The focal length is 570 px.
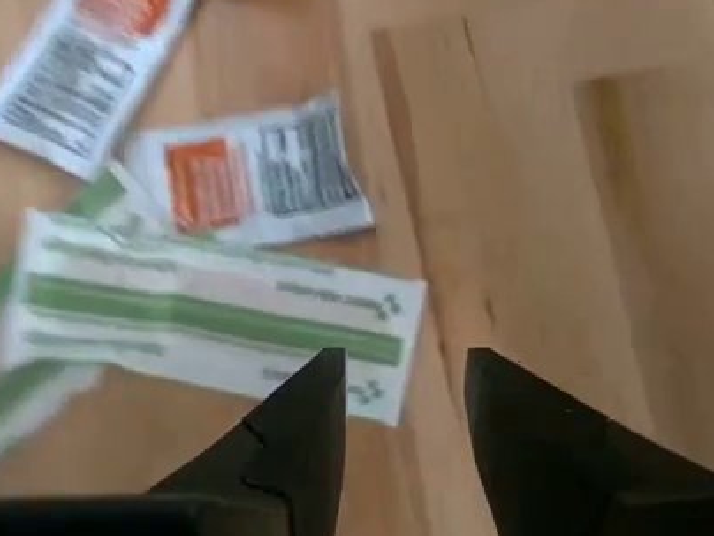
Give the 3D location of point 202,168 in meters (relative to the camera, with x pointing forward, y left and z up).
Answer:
(0.135, 0.036, 0.023)

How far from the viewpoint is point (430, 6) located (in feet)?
0.470

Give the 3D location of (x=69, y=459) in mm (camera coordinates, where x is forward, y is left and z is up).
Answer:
(127, 64, -43)

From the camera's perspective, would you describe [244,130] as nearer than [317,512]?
No

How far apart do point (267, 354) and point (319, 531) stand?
2.38 inches

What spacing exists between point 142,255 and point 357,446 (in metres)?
0.066

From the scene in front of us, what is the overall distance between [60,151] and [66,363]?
0.049m

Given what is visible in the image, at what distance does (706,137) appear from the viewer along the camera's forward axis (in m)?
0.143

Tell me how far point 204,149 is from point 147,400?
0.196ft

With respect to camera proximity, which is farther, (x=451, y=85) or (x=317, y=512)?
(x=451, y=85)

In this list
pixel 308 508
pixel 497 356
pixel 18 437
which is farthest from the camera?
pixel 18 437

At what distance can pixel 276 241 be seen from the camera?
13.4 cm

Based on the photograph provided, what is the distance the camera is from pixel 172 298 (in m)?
0.131

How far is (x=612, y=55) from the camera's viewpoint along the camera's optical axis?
0.144 meters

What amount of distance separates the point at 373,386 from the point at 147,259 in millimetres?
60

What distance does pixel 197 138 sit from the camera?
0.445 feet

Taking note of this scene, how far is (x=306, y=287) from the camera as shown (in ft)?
0.438

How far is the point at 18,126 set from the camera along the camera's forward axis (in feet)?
0.437

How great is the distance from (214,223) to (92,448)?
0.058 m

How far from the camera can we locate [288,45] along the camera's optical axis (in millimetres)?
140

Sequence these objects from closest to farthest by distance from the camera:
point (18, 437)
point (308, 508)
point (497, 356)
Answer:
point (308, 508)
point (497, 356)
point (18, 437)

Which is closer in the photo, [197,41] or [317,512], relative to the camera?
[317,512]

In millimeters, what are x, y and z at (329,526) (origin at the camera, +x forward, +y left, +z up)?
(83, 4, -38)
